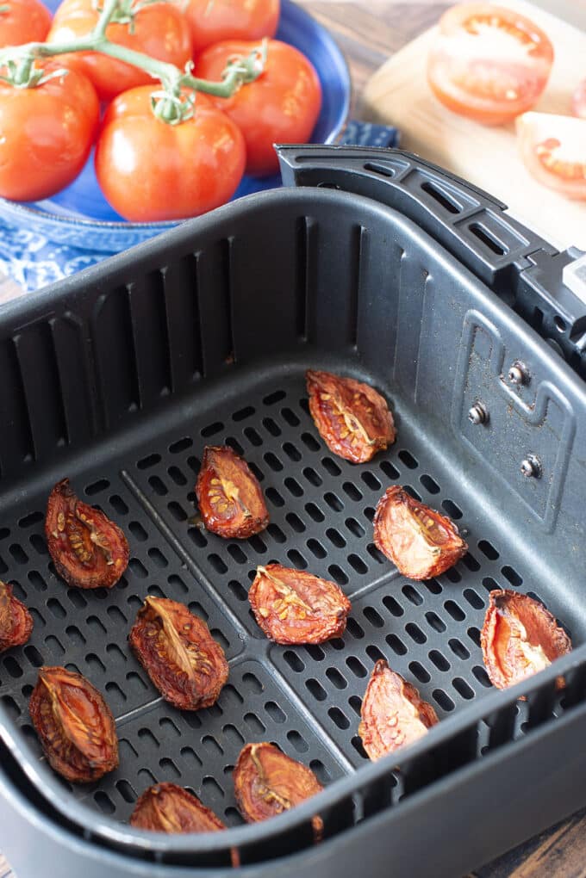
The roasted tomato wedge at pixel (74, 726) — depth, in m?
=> 0.673 metres
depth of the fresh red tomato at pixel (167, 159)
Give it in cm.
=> 80.0 centimetres
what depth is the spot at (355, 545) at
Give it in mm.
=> 746 millimetres
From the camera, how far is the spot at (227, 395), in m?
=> 0.794 metres
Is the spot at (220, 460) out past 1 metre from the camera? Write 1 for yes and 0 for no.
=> 0
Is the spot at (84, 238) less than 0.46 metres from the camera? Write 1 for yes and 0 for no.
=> 0
